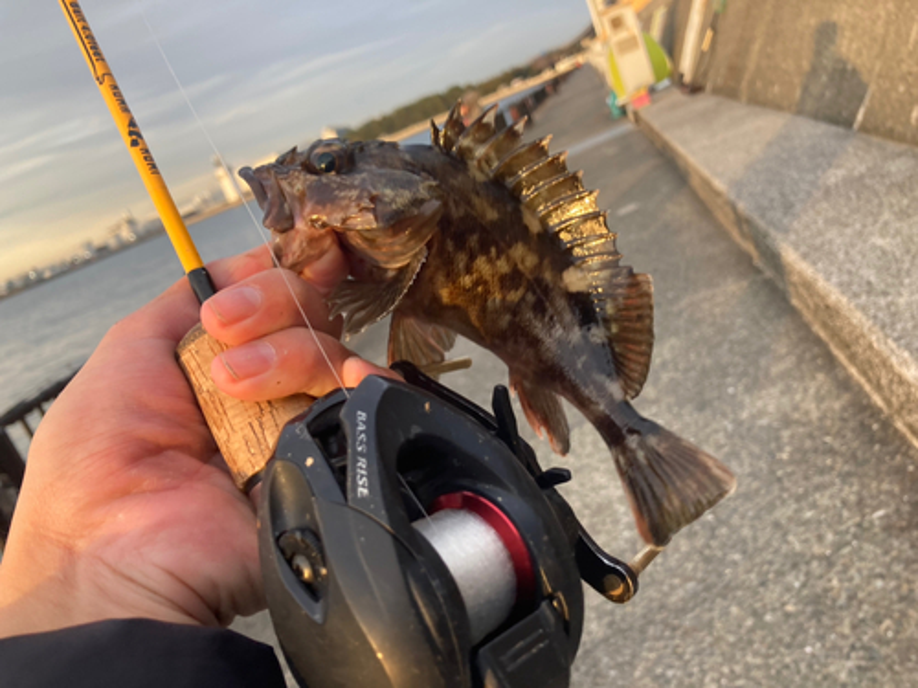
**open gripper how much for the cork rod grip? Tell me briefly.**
Measured across, the cork rod grip comes to 0.028 meters.

